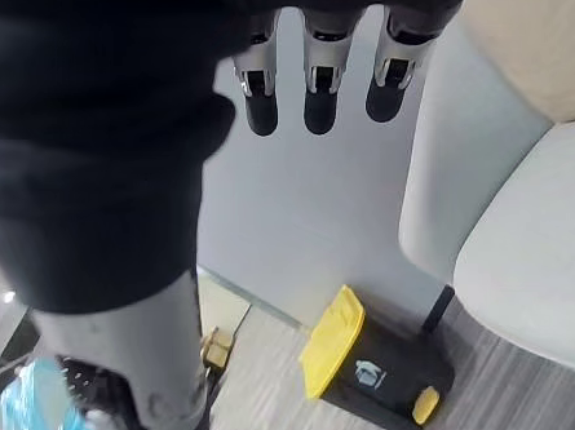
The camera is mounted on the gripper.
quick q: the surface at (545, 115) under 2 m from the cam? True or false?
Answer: True
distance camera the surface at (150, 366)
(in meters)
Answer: 0.122
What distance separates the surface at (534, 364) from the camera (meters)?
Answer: 1.088
